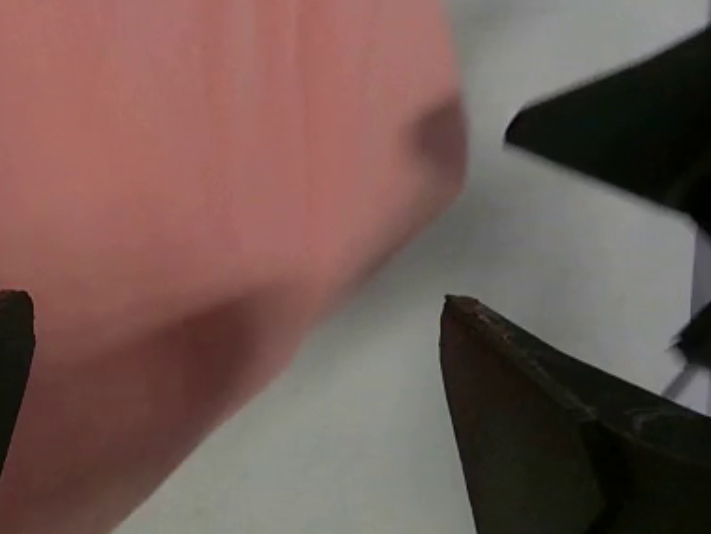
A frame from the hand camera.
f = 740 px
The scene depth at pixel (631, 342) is 59.0 cm.
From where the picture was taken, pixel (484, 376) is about 12.4 cm away.
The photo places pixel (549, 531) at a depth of 9.7 cm.
